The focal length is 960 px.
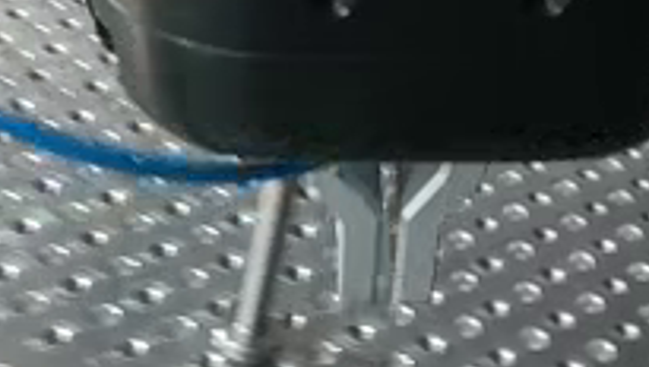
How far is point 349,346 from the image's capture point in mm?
262

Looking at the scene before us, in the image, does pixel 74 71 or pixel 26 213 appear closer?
pixel 26 213

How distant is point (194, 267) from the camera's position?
27.7 cm

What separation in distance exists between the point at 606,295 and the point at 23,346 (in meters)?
0.174

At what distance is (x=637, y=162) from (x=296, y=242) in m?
0.149

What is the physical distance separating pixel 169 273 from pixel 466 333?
0.088 metres

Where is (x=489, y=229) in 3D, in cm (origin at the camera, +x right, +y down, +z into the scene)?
(5.4, 1.5, 31.8)

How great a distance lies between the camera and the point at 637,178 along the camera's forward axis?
35.9cm

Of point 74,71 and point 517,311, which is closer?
point 517,311

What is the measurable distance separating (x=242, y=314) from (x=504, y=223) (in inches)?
4.40

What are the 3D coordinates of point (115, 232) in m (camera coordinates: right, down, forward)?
(-0.062, 0.015, 0.283)

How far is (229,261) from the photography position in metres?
0.285

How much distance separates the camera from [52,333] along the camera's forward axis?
0.248 m

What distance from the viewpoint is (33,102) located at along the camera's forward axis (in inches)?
12.92

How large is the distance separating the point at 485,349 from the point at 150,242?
0.335ft

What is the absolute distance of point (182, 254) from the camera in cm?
28.1

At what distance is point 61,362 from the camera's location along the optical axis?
0.240 m

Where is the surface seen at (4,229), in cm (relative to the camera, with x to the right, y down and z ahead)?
(-9.2, 1.3, 27.5)

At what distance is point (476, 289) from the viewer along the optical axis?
11.48 inches

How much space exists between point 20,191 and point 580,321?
173 millimetres
